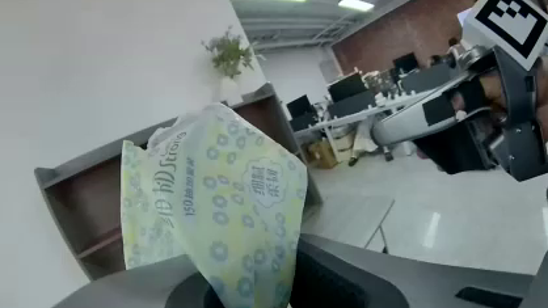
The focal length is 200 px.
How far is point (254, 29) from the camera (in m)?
3.227
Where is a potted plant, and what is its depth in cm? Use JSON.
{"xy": [231, 55], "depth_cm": 77.7}
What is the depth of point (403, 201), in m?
1.745
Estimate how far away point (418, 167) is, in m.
2.185
